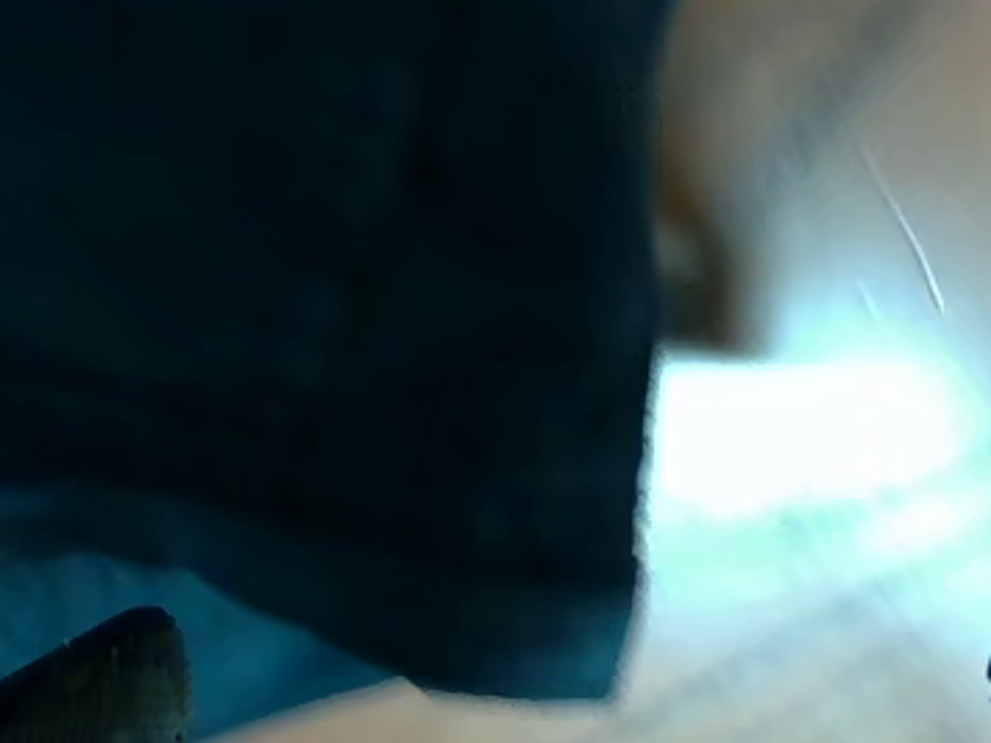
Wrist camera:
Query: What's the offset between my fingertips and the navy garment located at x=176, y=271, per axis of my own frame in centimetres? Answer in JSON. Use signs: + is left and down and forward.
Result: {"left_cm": 5, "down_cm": -3, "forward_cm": 3}
